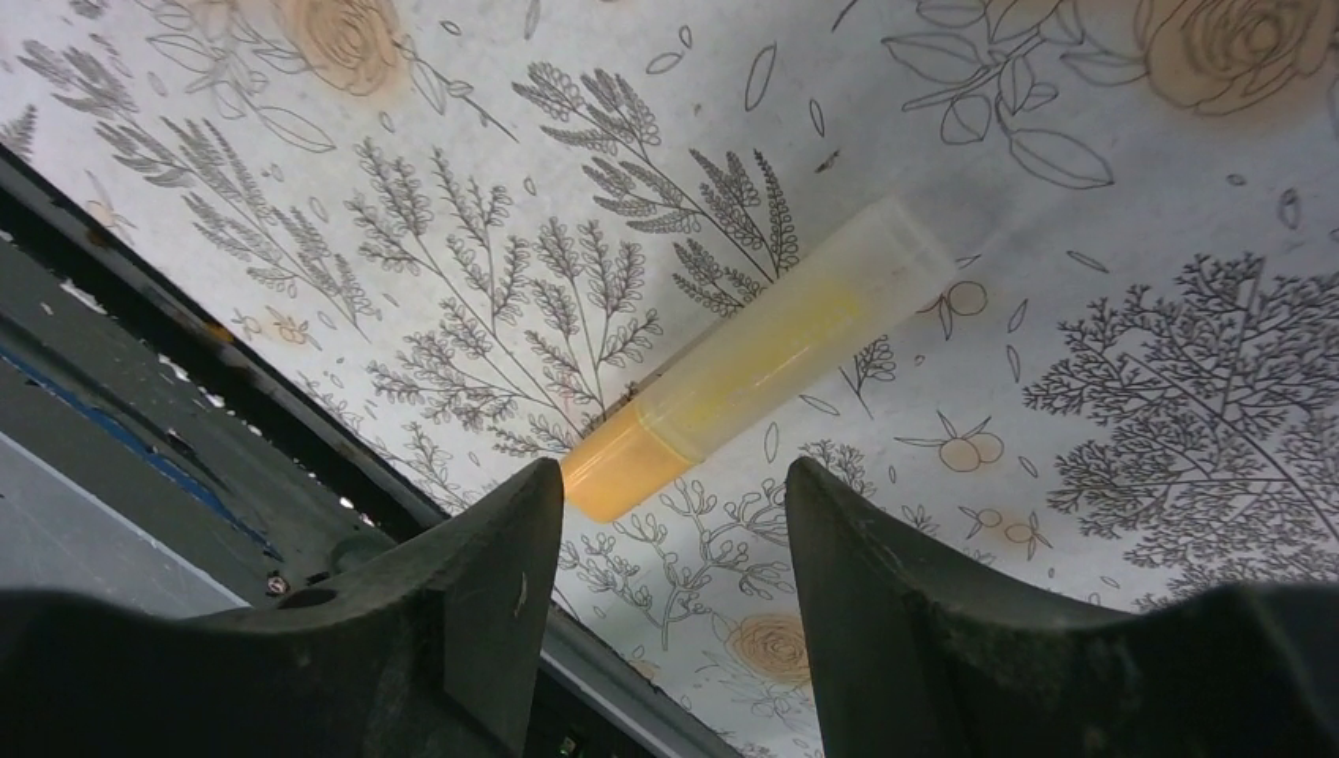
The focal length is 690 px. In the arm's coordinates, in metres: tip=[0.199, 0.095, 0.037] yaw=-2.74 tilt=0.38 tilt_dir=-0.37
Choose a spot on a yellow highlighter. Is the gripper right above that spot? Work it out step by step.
Yellow highlighter: at (758, 381)
Going straight down, the gripper lands at: (695, 417)
Error right in the picture ≈ 0.014 m
Error up in the picture ≈ 0.013 m
Picture right, in the arm's axes = (cos(yaw), sin(yaw)) = (cos(-2.74), sin(-2.74)) = (-0.920, -0.391)
Picture up, in the arm's axes = (-sin(yaw), cos(yaw)) = (0.391, -0.920)
Move = error right * picture right + error up * picture up = 0.014 * (-0.920, -0.391) + 0.013 * (0.391, -0.920) = (-0.008, -0.017) m
Goal = tip + move = (0.199, 0.095) + (-0.008, -0.017) = (0.191, 0.078) m
Distance to move = sqrt((-0.008)^2 + (-0.017)^2) = 0.019 m
Lined up (within 0.02 m)? 0.019 < 0.02, so yes
